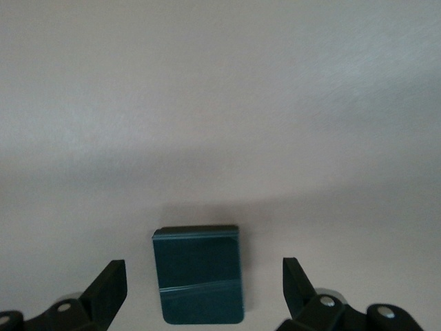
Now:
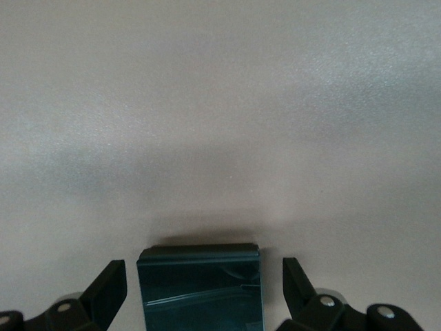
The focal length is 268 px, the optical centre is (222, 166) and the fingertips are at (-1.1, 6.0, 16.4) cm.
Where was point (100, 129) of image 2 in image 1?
[119, 136]
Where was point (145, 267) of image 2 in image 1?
[159, 241]
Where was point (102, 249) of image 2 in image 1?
[123, 229]
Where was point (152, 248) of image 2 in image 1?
[163, 228]
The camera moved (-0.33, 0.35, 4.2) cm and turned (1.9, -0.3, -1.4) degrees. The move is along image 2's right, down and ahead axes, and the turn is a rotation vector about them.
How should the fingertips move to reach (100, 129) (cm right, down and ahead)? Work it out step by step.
Match in image 1: (119, 136)
Lens distortion: small
With the camera's turn undone = (119, 136) rotated by (-1.9, 0.3, 1.4) degrees = (122, 143)
Parallax in x = 122 - 100 = 22 px
Pixels from centre = 122 - 222 = -100 px
Depth = (focal length · move right - pixels from centre · move ahead) / parallax = (268 · (-0.33) - (-100) · 4.2) / 22 = (-88.44 - (-420)) / 22 = 331.56 / 22 = 15.1 cm
Right of the camera = (x - centre x) · depth / focal length = (100 - 222) · 15.1 / 268 = -6.9 cm
Down from the camera = (y - centre y) · depth / focal length = (129 - 166) · 15.1 / 268 = -2.1 cm
Offset = (right, down, depth) - fingertips = (-6.9, -2.1, 15.1) - (-1.1, 6.0, 16.4) = (-5.8, -8.1, -1.3) cm
If I closed now, would that point be between the fingertips? no
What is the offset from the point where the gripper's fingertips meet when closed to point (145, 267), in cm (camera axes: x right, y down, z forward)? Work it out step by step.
Match in image 1: (159, 241)
Lens distortion: small
With the camera's turn undone = (159, 241) rotated by (-1.9, 0.3, 1.4) degrees = (158, 249)
Parallax in y = 249 - 267 = -18 px
Pixels from centre = 249 - 166 = 83 px
Depth = (focal length · move down - pixels from centre · move ahead) / parallax = (268 · 0.35 - 83 · 4.2) / (-18) = (93.8 - 348.6) / (-18) = -254.8 / (-18) = 14.2 cm
Right of the camera = (x - centre x) · depth / focal length = (145 - 222) · 14.2 / 268 = -4.1 cm
Down from the camera = (y - centre y) · depth / focal length = (267 - 166) · 14.2 / 268 = 5.4 cm
Offset = (right, down, depth) - fingertips = (-4.1, 5.4, 14.2) - (-1.1, 6.0, 16.4) = (-3.0, -0.6, -2.2) cm
If I closed now, would that point be between the fingertips? maybe
